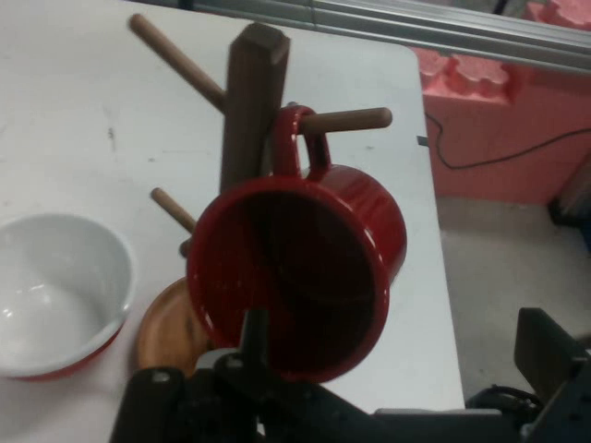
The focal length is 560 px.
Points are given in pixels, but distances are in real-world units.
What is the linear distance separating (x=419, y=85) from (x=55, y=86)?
1.591 feet

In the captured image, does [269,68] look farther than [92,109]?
No

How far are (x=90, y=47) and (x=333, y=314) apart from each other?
59.3 centimetres

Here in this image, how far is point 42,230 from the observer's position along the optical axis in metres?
0.48

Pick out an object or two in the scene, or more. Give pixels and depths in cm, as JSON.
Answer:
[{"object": "white bowl", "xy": [54, 295], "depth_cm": 50.6}, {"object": "handle", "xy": [292, 138], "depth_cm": 26.1}, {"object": "mug", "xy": [295, 277], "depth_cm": 33.5}, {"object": "peg", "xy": [346, 120], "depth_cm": 25.6}]

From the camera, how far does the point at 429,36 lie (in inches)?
41.13

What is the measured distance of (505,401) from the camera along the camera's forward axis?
93.8 centimetres

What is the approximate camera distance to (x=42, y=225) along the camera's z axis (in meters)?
0.48

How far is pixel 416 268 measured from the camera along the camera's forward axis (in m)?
0.59

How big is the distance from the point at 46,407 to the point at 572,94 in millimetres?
1184

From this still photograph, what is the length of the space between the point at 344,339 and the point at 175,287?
26.6cm

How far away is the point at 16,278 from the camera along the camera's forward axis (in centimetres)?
49.0

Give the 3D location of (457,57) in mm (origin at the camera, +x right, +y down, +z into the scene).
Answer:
(358, -363, 1249)

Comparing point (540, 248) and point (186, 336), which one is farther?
point (540, 248)

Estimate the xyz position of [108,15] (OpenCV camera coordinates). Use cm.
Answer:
(-26.5, -29.1, 79.7)

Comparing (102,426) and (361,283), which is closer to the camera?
(361,283)

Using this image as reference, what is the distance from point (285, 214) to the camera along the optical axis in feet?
1.04

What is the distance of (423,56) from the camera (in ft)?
4.10
